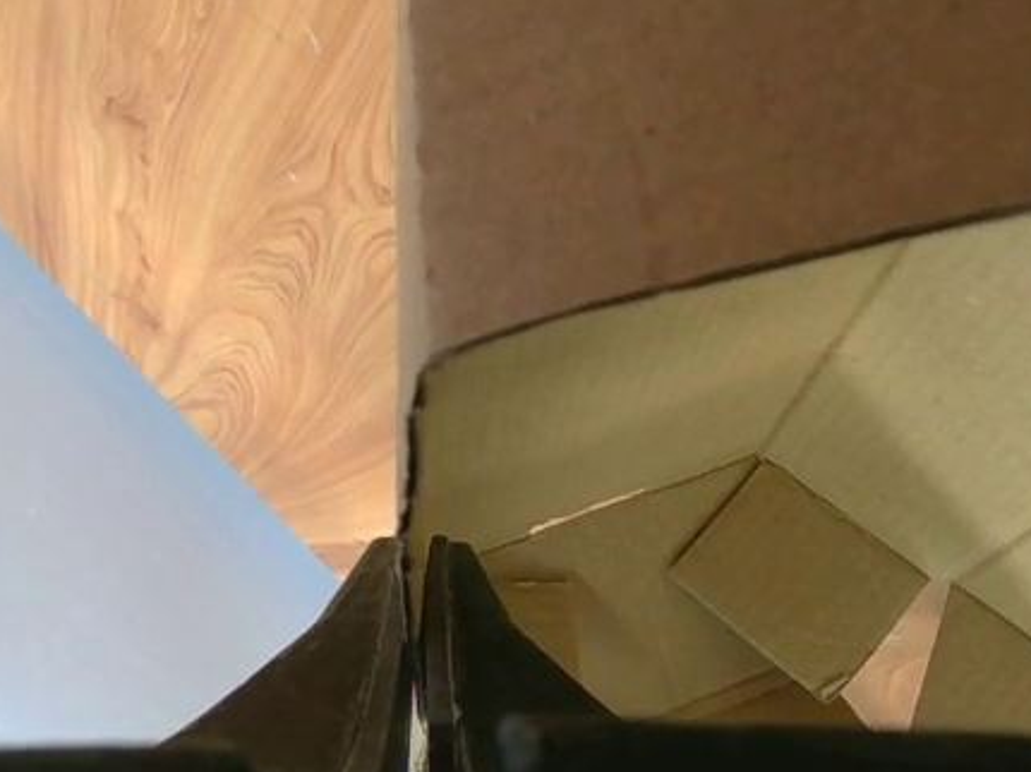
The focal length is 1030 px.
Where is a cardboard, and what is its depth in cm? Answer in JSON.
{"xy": [785, 569], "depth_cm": 22.9}
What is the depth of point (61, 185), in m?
0.481
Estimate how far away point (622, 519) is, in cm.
22.2
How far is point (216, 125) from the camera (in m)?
0.325
